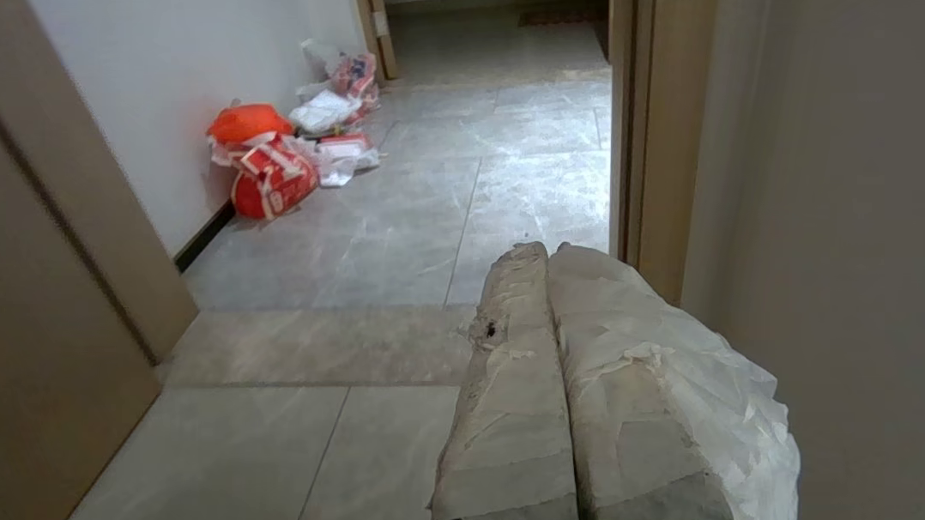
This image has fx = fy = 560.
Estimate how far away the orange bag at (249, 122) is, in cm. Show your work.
Actual span ≈ 20.2 cm
Edge pixels: (208, 129), (282, 117)
Span in the image = √((282 - 208)² + (129 - 117)²) = 75 px
Depth = focal length × actual span / span in the image = 560 × 20.2 / 75 = 150.8 cm
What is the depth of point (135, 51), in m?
1.360
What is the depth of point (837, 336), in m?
0.523
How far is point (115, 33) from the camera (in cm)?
130.1
